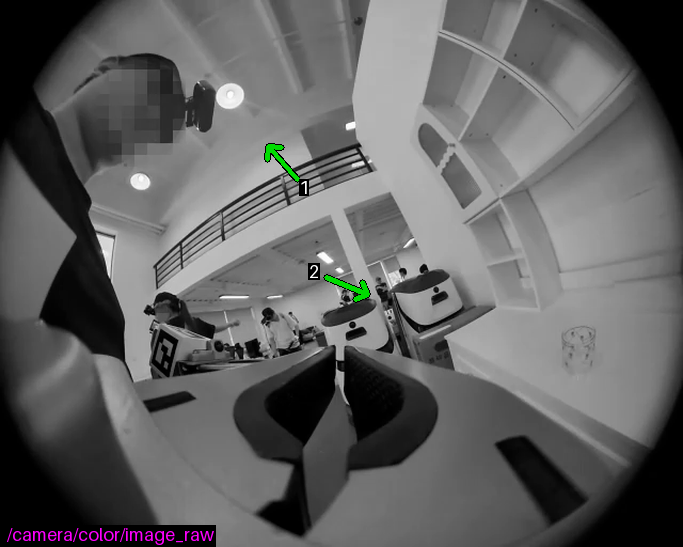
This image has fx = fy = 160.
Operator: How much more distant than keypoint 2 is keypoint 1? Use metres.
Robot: Approx. 0.89m.
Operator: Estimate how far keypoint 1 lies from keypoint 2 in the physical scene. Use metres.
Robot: Approx. 3.80m.
